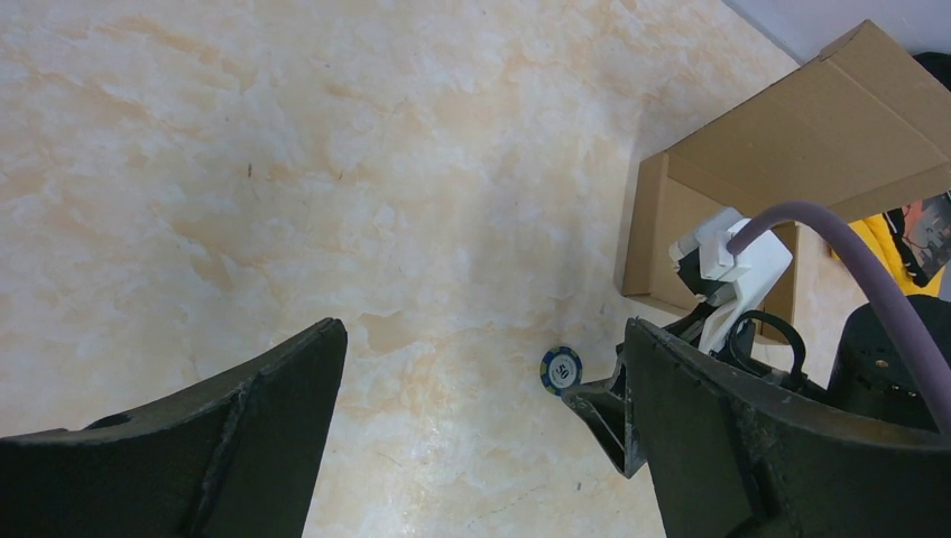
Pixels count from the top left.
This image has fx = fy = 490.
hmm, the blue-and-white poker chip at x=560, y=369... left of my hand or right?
Right.
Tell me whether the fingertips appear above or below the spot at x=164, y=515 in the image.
Above.
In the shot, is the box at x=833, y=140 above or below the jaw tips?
Above.
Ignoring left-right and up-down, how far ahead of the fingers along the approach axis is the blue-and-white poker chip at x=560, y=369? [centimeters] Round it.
About 11 cm.
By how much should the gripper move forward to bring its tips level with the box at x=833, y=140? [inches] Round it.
About 10 in.
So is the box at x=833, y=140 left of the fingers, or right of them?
Right.
